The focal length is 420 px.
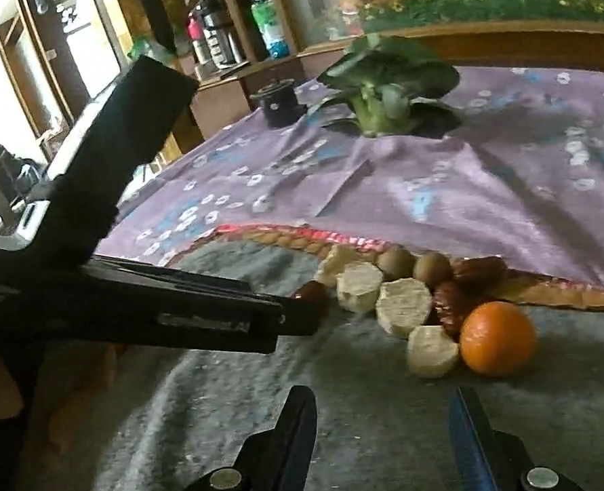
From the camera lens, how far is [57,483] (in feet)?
0.683

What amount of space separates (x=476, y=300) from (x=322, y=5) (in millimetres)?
1541

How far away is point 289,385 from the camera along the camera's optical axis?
216mm

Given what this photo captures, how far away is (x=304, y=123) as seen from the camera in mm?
596

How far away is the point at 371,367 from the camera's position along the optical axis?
207mm

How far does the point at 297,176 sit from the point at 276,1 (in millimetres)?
1331

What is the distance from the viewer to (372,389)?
19.6cm

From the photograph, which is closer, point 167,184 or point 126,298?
point 126,298

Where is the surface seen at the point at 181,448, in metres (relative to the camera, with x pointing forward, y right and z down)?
(0.204, -0.070, 0.108)

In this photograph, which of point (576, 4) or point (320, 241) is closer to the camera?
point (320, 241)

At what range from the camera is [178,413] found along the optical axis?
0.224 metres

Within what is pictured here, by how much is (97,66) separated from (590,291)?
4692mm

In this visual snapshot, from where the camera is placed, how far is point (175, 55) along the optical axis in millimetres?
2028

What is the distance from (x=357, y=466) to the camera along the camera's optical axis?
0.540 feet

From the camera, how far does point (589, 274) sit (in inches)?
7.52

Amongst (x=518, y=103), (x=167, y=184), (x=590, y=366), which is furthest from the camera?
(x=167, y=184)

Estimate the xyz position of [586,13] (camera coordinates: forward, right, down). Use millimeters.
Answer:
(861, 765, -711)

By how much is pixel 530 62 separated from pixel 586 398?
121.7 centimetres

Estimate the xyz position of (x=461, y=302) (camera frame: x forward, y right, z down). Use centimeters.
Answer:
(19.9, 8.0, 2.8)

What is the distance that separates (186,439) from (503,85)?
55.1cm

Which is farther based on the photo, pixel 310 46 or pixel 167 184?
pixel 310 46

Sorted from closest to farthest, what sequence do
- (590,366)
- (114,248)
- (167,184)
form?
1. (590,366)
2. (114,248)
3. (167,184)

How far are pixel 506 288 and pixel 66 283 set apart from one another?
20.4 cm
